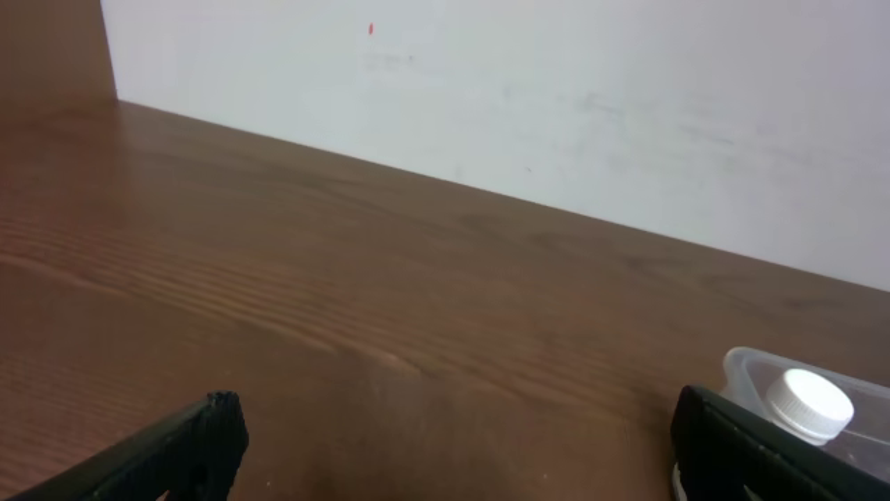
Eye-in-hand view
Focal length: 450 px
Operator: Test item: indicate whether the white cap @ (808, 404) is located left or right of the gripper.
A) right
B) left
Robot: A
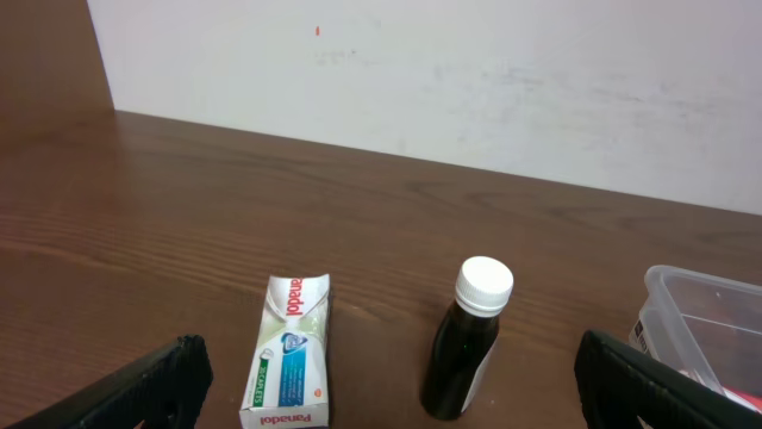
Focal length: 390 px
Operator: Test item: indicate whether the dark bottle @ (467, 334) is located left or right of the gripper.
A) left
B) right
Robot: B
